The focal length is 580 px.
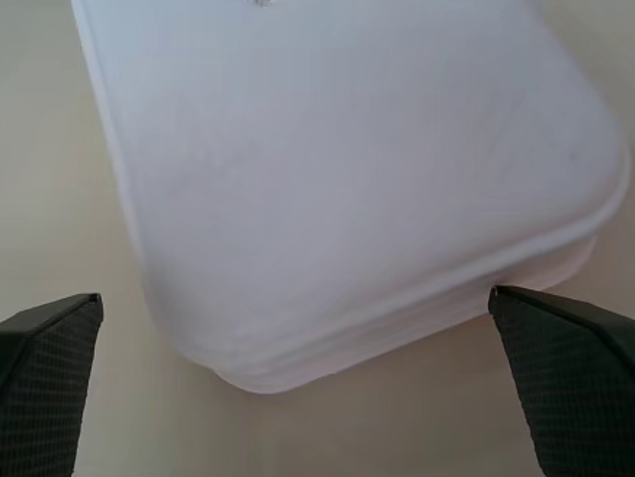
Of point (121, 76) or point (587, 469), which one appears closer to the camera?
point (587, 469)

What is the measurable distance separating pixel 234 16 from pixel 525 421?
0.097 m

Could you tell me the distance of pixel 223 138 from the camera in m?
0.108

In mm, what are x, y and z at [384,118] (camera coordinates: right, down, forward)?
(12, -22, 106)

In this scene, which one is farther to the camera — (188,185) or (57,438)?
(188,185)

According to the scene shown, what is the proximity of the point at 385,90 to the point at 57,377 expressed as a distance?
0.246ft

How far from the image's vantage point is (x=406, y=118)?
10.6 centimetres

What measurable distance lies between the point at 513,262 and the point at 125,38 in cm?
9.2

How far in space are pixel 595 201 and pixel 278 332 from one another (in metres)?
0.056

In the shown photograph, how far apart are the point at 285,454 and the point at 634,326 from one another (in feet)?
0.208

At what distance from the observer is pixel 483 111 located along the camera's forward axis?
0.344 feet

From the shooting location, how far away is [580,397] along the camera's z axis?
0.079 m

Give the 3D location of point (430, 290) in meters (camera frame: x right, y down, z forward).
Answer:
(0.017, 0.008, 0.092)

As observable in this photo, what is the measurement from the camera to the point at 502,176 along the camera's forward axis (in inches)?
3.92

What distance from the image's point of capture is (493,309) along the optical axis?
3.71 inches

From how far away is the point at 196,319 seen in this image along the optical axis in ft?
0.315

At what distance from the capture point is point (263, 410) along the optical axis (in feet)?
0.370

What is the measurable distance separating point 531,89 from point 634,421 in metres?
0.061

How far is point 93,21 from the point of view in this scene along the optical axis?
12.6cm

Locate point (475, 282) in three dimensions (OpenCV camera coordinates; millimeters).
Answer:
(25, 7, 94)
